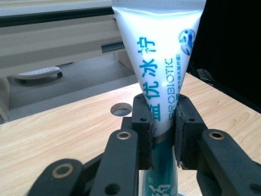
**Question:** The spot at <1, 166> closer than 0.59 m to the lens? Answer yes or no.
**Answer:** yes

**Question:** At what distance from the camera does the tube at <158, 57> appear (m)?
**Answer:** The tube at <158, 57> sits about 0.08 m away.

**Question:** Estimate how far from the lens the spot at <176, 51> is. Measure in m.
**Answer:** Maybe 0.08 m.

**Question:** If I drew a straight line from the spot at <7, 83> to the tube at <158, 57>, how long would it be (m)?
**Answer:** That's roughly 1.99 m.

**Question:** Distance, the spot at <221, 10> to the spot at <176, 51> (m)?
**Answer:** Estimated: 1.42 m.

